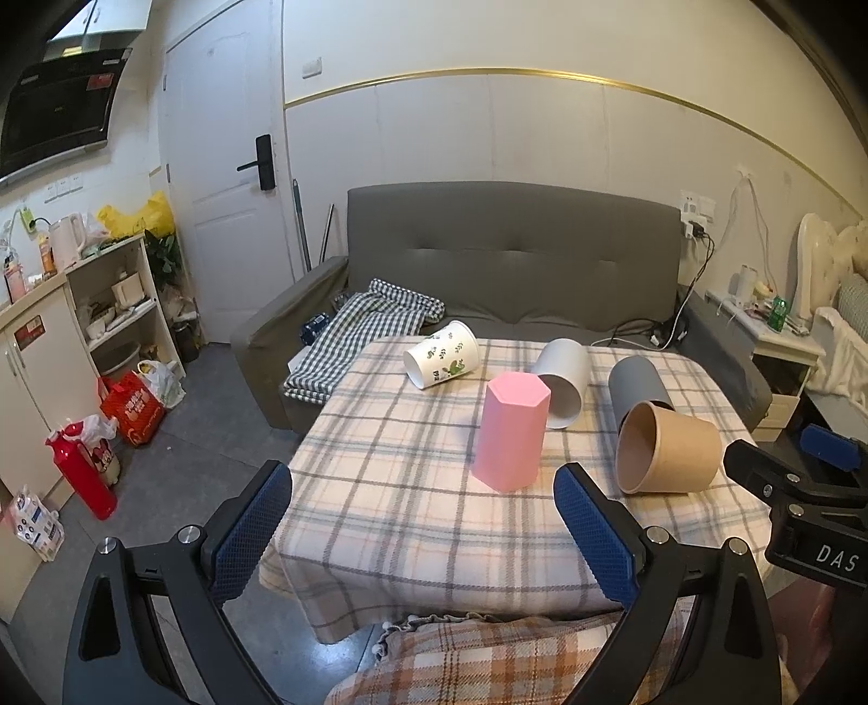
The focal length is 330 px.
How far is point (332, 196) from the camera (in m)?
1.130
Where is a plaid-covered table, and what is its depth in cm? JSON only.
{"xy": [413, 521], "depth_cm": 26.2}
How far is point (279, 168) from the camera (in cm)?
110.2
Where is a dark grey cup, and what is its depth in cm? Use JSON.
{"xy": [638, 385], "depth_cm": 30.1}
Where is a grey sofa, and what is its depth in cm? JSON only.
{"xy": [510, 271], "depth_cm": 98.9}
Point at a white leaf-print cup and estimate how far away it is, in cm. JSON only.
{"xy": [442, 362], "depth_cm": 40.0}
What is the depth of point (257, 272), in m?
1.399
